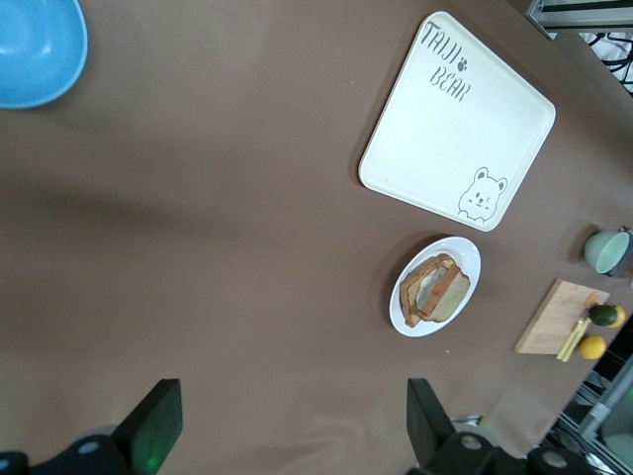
(1) How much do the fingers need to go left or right to get in line with the blue bowl at 43,32? Report lengths in centimeters. Format: JSON Use signs: + is left.
Solution: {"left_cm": 24}
(2) Would a 29 centimetres advance of the TCP along its approach vector fall short of the blue bowl at 43,32? Format: JSON
Solution: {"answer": false}
